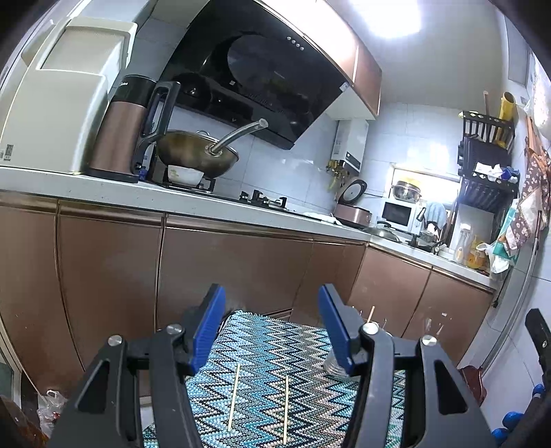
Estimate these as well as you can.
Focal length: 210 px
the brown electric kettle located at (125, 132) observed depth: 35 cm.
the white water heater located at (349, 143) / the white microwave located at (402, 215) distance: 74 cm.
